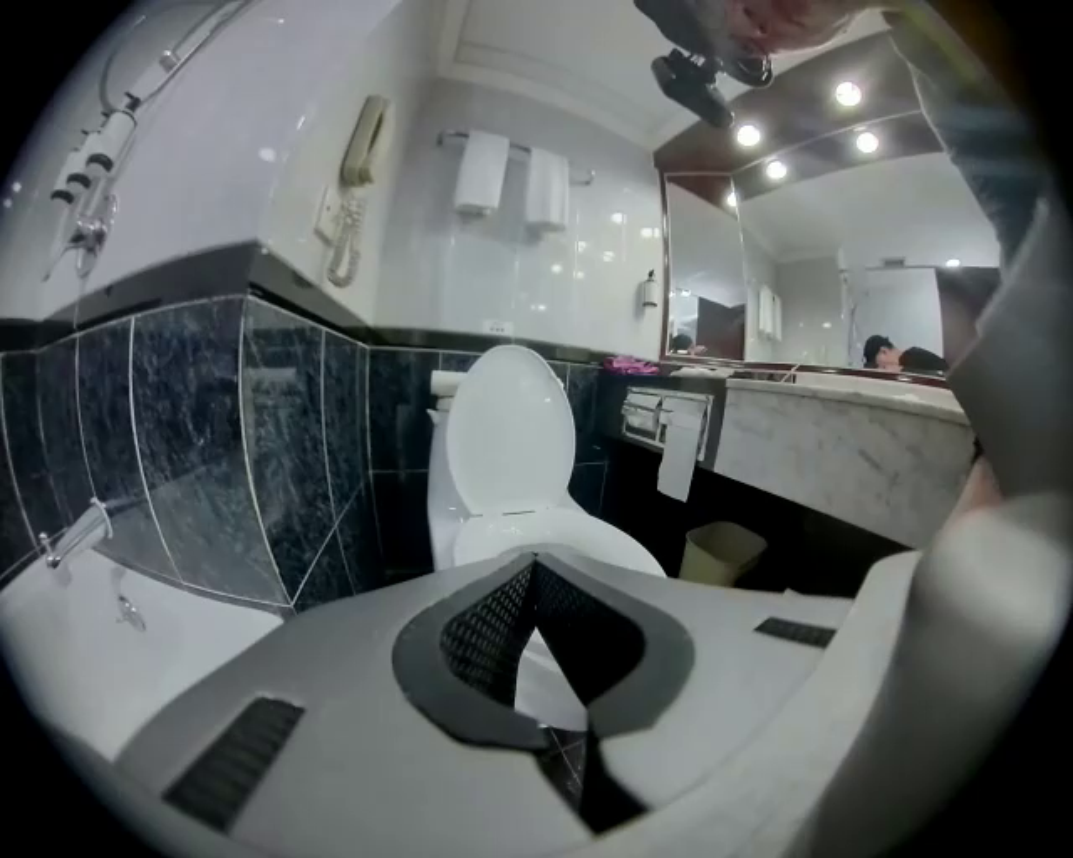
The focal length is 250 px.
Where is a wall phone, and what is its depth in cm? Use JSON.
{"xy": [347, 260], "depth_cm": 32.7}
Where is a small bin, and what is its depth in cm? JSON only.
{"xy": [721, 552], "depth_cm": 76.0}
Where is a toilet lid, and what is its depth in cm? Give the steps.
Position in the image: (512, 418)
Opposite edges: (448, 429), (574, 429)
Span in the image = 574 - 448 = 126 px
Actual span ≈ 34.4 cm
Depth = focal length · actual span / span in the image = 250 · 34.4 / 126 = 68.3 cm
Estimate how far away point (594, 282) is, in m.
0.91
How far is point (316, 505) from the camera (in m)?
0.36
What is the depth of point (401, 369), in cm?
73.7
